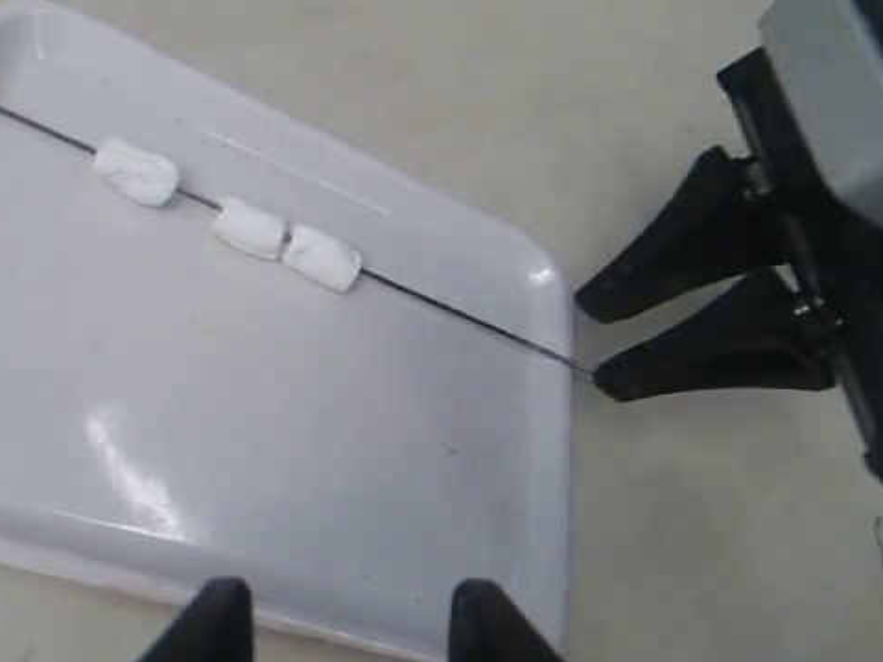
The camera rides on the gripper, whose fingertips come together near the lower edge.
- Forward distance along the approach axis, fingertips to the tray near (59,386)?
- Close to 0.165 m.
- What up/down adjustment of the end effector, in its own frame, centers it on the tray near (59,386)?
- You'd move 0.023 m down.
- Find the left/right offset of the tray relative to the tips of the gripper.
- My estimate is 0.090 m left.
